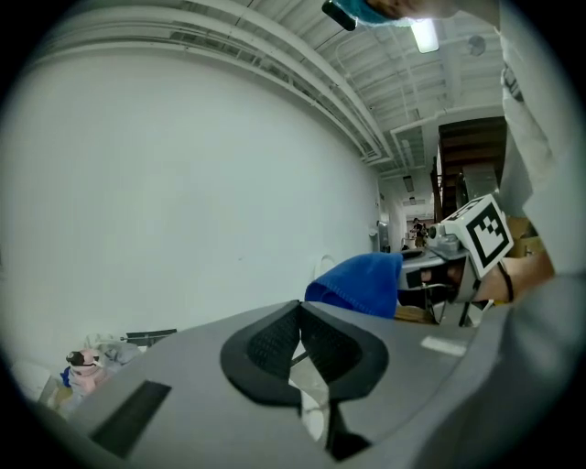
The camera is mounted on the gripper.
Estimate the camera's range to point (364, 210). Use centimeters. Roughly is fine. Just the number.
206

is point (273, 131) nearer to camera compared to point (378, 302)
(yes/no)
no

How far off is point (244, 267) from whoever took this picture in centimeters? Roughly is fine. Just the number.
81

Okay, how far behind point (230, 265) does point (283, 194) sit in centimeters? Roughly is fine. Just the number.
28

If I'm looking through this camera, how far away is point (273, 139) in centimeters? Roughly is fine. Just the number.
98

